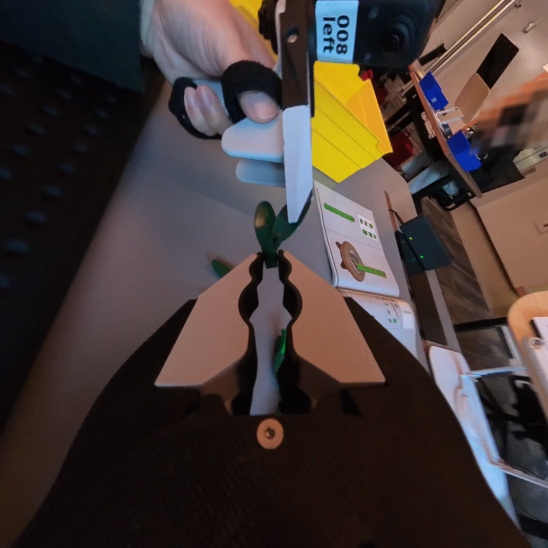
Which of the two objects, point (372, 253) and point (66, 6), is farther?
point (372, 253)

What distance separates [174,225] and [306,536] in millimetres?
222

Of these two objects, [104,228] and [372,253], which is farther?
[372,253]

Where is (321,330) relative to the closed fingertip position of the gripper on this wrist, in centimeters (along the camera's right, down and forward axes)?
(1.8, 3.3, -7.3)

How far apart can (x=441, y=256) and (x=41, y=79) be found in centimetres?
66.3

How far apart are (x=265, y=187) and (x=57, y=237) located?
0.232 metres

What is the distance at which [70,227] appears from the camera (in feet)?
0.492

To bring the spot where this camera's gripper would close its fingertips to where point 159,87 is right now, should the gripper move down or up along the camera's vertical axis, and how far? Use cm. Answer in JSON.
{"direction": "up", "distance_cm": 18.6}

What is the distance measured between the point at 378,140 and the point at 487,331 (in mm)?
4024

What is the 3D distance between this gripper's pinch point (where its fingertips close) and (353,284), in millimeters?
227

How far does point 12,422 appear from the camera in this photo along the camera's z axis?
0.121 metres

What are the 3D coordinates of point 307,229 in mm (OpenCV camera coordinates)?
(50, -66, 337)

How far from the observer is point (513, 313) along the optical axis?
0.344 metres

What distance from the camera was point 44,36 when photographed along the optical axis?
0.165 meters

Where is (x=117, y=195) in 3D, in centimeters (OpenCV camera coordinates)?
(-13.2, -6.7, 19.4)

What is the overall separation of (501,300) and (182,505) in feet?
19.945

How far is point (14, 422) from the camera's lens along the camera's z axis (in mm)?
122

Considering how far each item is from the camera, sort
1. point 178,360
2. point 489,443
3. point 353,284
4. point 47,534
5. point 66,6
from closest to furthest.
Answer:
1. point 47,534
2. point 178,360
3. point 66,6
4. point 353,284
5. point 489,443

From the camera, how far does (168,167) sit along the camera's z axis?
0.233 meters

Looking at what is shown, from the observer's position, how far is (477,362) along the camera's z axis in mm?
2516

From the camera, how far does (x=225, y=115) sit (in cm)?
17.8

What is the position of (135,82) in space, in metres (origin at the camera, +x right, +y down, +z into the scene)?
(-0.125, -0.173, 0.208)

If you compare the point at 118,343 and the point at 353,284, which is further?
the point at 353,284

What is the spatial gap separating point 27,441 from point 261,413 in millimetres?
150

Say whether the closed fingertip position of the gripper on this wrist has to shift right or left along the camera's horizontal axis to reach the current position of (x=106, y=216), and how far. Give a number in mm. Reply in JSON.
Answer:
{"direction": "left", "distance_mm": 132}

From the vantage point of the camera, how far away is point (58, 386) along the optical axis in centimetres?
13.5

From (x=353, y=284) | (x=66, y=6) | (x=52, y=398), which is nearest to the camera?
(x=52, y=398)
